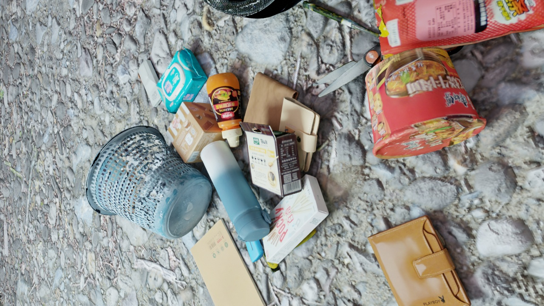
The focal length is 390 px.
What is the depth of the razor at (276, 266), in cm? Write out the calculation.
Edge pixels: (263, 256), (316, 231)
Actual size across the view ≈ 10.9 cm
Size in the image = √((316 − 263)² + (256 − 231)²) = 59 px
Distance from the camera = focal length × actual size ÷ size in the image = 390 × 10.9 ÷ 59 = 72.1 cm
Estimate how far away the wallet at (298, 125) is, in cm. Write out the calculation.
Edge pixels: (308, 107), (300, 169)
Actual size across the view ≈ 10.9 cm
Size in the image = √((308 − 300)² + (169 − 107)²) = 63 px
Distance from the camera = focal length × actual size ÷ size in the image = 390 × 10.9 ÷ 63 = 67.5 cm
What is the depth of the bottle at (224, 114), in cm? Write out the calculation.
Edge pixels: (219, 73), (237, 146)
Actual size across the view ≈ 15.2 cm
Size in the image = √((237 − 219)² + (146 − 73)²) = 75 px
Distance from the camera = focal length × actual size ÷ size in the image = 390 × 15.2 ÷ 75 = 79.0 cm
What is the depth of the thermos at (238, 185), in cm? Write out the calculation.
Edge pixels: (212, 142), (260, 239)
Actual size across the view ≈ 21.1 cm
Size in the image = √((260 − 212)² + (239 − 142)²) = 108 px
Distance from the camera = focal length × actual size ÷ size in the image = 390 × 21.1 ÷ 108 = 76.2 cm
